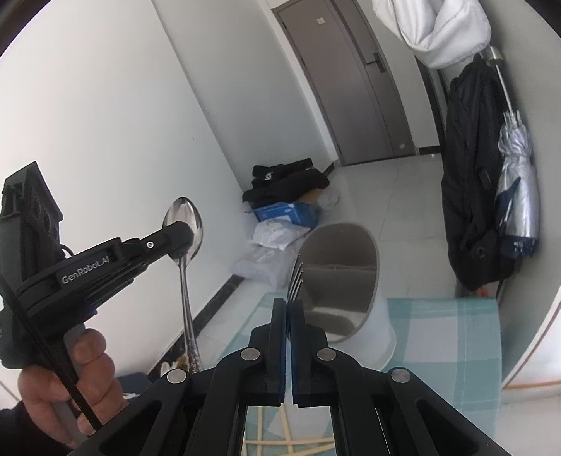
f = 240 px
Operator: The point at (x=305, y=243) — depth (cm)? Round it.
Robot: That's 29 centimeters.
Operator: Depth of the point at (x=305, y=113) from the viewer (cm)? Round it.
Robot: Looks like 218 centimeters.
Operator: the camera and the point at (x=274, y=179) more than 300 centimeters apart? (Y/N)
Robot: N
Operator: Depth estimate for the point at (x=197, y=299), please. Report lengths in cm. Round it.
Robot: The depth is 115 centimeters.
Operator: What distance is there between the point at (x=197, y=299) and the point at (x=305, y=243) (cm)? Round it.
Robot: Around 103 centimeters.
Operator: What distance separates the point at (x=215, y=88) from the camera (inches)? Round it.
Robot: 52 inches from the camera.
